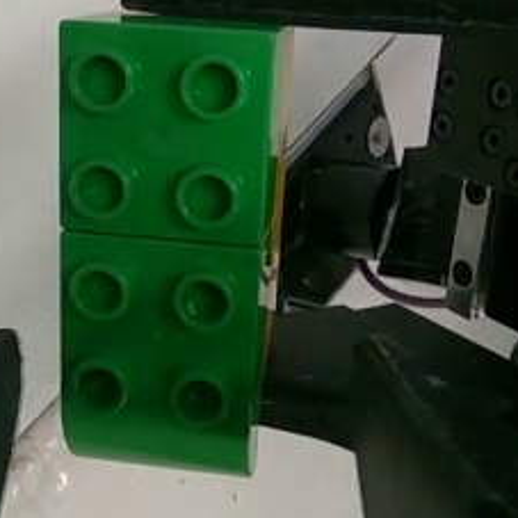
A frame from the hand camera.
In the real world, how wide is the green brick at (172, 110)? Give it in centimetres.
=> About 3.5 centimetres.
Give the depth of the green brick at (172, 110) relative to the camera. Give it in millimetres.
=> About 135 millimetres.
